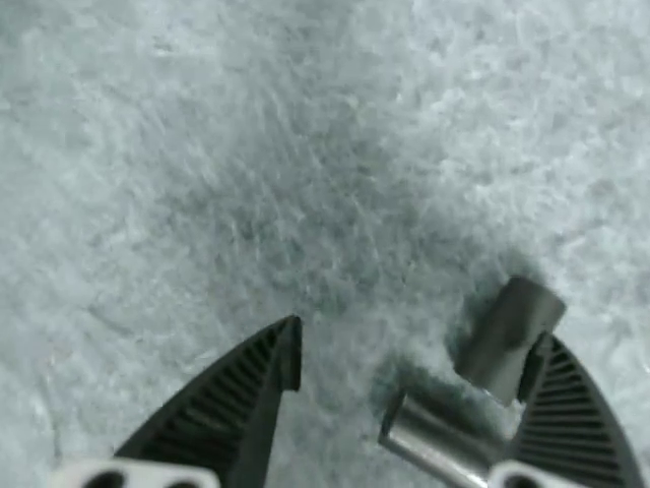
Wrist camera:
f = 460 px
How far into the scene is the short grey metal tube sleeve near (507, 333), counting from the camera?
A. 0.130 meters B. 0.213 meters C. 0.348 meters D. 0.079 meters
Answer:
A
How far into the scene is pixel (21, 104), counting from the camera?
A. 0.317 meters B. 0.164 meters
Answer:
B
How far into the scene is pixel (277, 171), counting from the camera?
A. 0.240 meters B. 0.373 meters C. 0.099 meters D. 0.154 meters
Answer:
D
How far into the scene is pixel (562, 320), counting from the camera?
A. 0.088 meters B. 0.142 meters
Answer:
B
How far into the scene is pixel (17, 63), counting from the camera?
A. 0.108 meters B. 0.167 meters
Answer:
B
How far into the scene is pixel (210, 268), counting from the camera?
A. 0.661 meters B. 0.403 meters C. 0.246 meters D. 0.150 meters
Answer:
D
